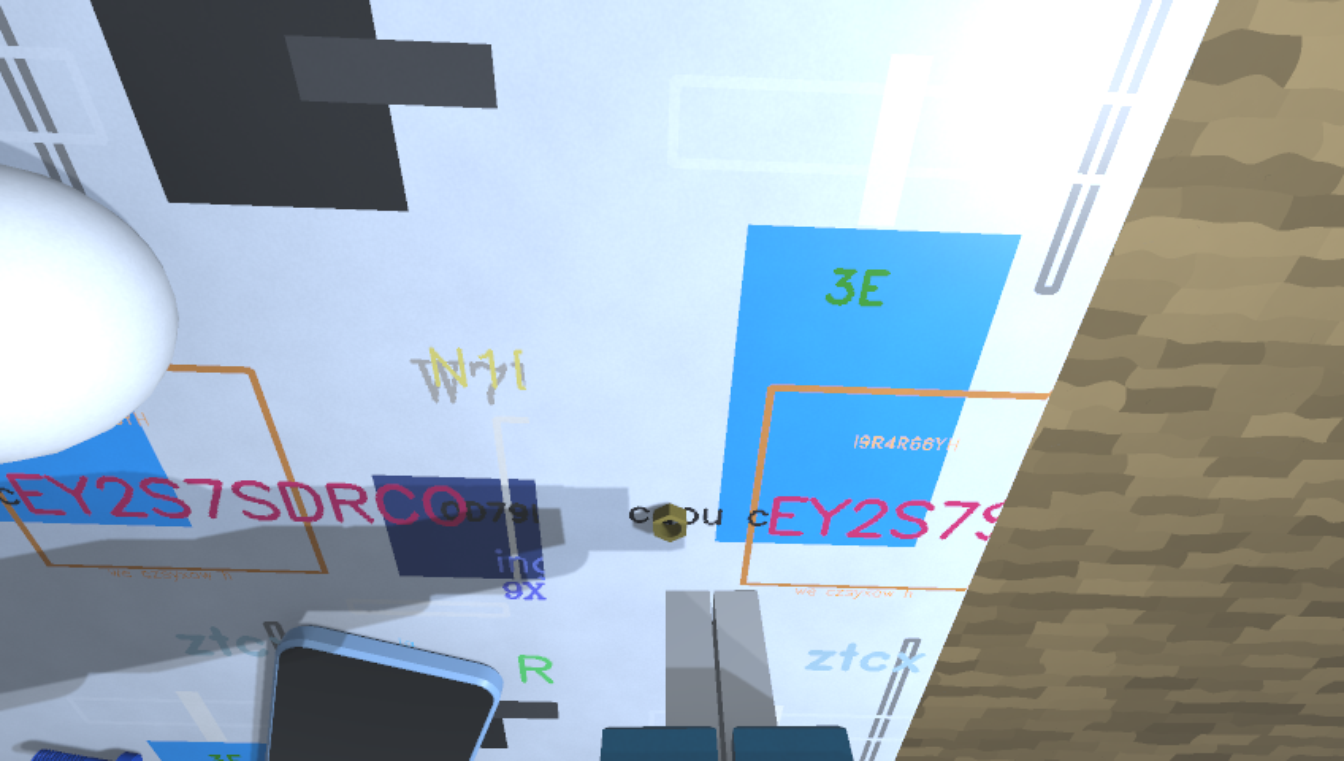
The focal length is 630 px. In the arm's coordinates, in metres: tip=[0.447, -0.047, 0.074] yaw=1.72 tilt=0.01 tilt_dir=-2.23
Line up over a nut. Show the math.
Nut: at (669, 530)
Going straight down, the gripper lands at: (703, 490)
Error right in the image ≈ -0.009 m
Error up in the image ≈ -0.013 m
Image right, in the arm's axes = (cos(yaw), sin(yaw)) = (cos(1.72), sin(1.72)) = (-0.149, 0.989)
Image up, in the arm's axes = (-sin(yaw), cos(yaw)) = (-0.989, -0.149)
Move = error right × image right + error up × image up = -0.009 × (-0.149, 0.989) + (-0.013) × (-0.989, -0.149) = (0.014, -0.007) m
Target = tip + move = (0.447, -0.047) + (0.014, -0.007) = (0.461, -0.054) m
Length of the move = √(0.014² + (-0.007)²) = 0.016 m
Already lined up (within 0.02 m)? 0.016 < 0.02, so yes
